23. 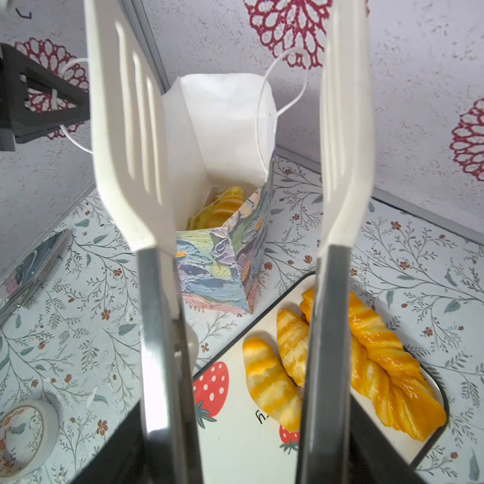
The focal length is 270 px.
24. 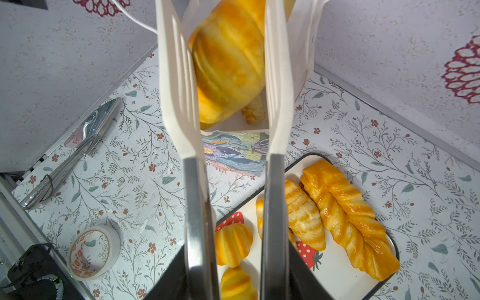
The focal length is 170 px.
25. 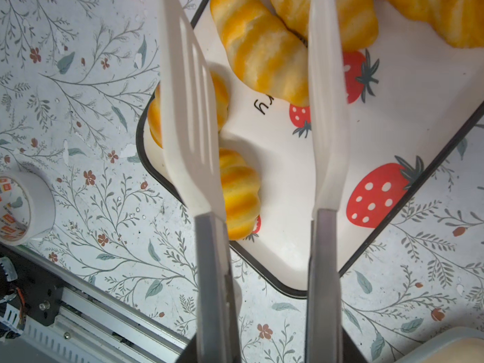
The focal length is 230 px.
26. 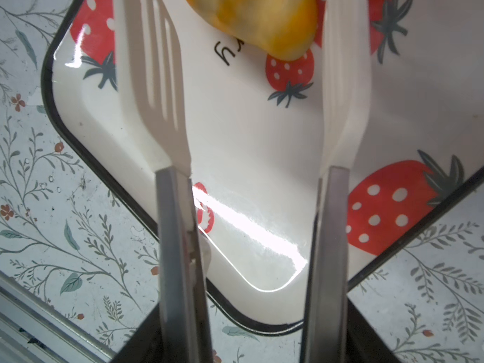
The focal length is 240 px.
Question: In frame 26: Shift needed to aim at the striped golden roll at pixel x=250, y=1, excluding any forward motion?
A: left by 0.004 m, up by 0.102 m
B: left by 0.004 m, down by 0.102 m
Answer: A

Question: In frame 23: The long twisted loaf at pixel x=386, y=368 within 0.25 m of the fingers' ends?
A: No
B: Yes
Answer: A

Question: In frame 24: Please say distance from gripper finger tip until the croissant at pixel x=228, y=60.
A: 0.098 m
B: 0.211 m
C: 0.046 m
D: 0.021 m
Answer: A

